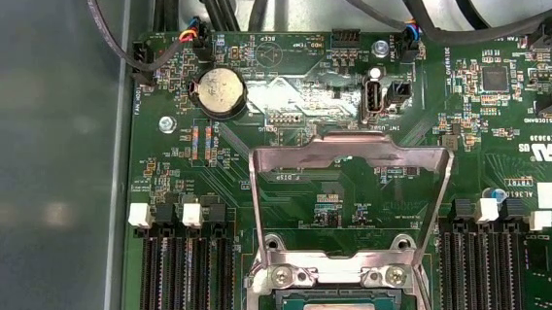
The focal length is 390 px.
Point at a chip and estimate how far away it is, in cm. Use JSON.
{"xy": [493, 75], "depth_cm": 17.3}
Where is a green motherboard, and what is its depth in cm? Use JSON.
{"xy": [528, 119], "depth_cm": 17.1}
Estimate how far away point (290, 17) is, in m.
0.192
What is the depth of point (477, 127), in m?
0.170
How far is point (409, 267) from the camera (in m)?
0.158
